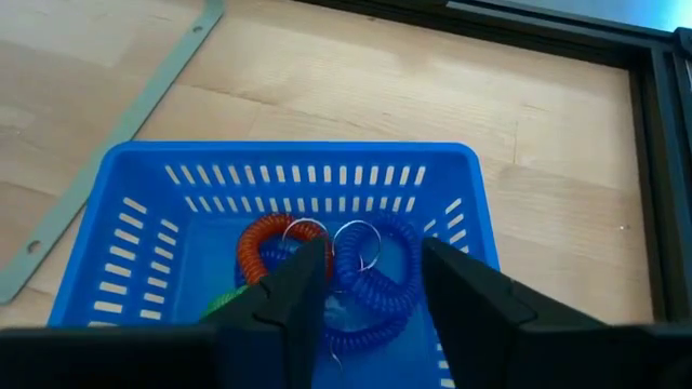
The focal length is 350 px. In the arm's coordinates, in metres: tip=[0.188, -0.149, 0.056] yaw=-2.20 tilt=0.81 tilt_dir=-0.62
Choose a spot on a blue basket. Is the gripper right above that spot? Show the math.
Blue basket: pixel (151, 233)
Where the gripper would land: (368, 286)
Error right in the picture ≈ -0.098 m
Error up in the picture ≈ 0.021 m
Picture right, in the arm's axes = (cos(yaw), sin(yaw)) = (cos(-2.20), sin(-2.20)) = (-0.589, -0.808)
Picture up, in the arm's axes = (-sin(yaw), cos(yaw)) = (0.808, -0.589)
Move = error right × picture right + error up × picture up = -0.098 × (-0.589, -0.808) + 0.021 × (0.808, -0.589) = (0.075, 0.067) m
Goal = tip + move = (0.188, -0.149) + (0.075, 0.067) = (0.263, -0.082) m
Length of the move = √(0.075² + 0.067²) = 0.101 m
Lined up (within 0.02 m)? 0.101 ≥ 0.02, so no
